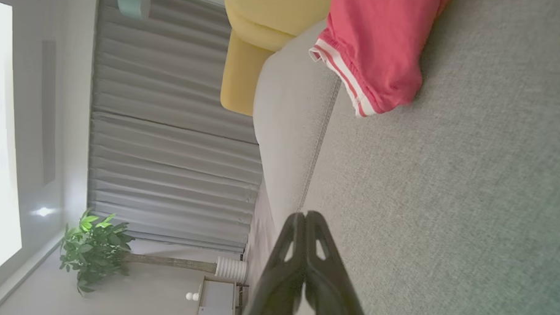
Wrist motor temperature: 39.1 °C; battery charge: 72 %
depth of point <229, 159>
3.87 m
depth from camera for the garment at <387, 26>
0.21 m
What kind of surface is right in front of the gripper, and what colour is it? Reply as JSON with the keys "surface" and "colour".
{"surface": "fabric upholstery", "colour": "grey"}
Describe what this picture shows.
A dark gripper points across a grey upholstered seat with a red and white piece of clothing on it, while a yellow cushion, grey curtains and a leafy plant appear sideways in the background.
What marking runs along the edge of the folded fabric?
White stripes
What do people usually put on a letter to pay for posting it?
A postage stamp
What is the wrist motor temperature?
The wrist motor temperature is 39.1 °C.
